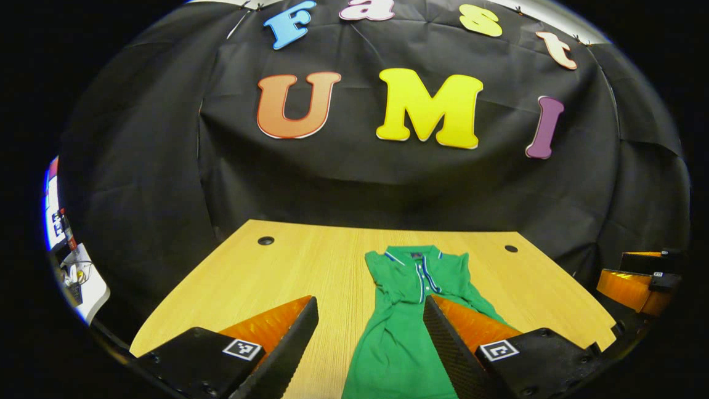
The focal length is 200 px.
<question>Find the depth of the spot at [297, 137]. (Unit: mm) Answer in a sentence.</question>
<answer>The range from the camera to the spot at [297, 137] is 618 mm.</answer>
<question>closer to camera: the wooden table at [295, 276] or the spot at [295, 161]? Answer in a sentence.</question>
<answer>Looking at the wooden table at [295, 276] and the spot at [295, 161], what sits nearer the lens is the wooden table at [295, 276].</answer>
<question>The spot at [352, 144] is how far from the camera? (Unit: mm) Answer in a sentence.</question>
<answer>The spot at [352, 144] is at a depth of 617 mm.</answer>
